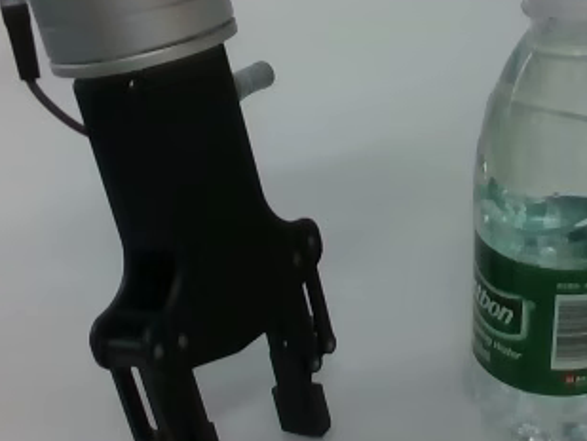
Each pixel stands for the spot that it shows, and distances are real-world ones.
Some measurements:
Operator: How far is pixel (561, 135) located from pixel (236, 422)? Tell me briefly.
Robot: Straight-line distance, pixel (561, 135) to pixel (236, 422): 16.9 centimeters.
Operator: Estimate the real-world distance between pixel (25, 200) and pixel (409, 132). Use a full sentence.
Robot: The 3D distance between pixel (25, 200) and pixel (409, 132) comes to 20.3 centimeters.
Operator: Can you measure pixel (508, 132) to pixel (299, 362)? Use a full sentence.
Robot: In the real scene, pixel (508, 132) and pixel (299, 362) are separated by 11.0 centimeters, point to point.
Operator: Along the viewing direction, how far away is pixel (299, 362)? Use a full sentence.
Robot: The range from the camera to pixel (299, 362) is 40.0 centimeters.
Operator: Let me know the depth of pixel (25, 200). Use a full sentence.
Robot: The distance between the lens and pixel (25, 200) is 58.6 centimeters.
Operator: Estimate depth: pixel (508, 132). Use a full sentence.
Robot: Measured from the camera, pixel (508, 132) is 35.4 centimeters away.
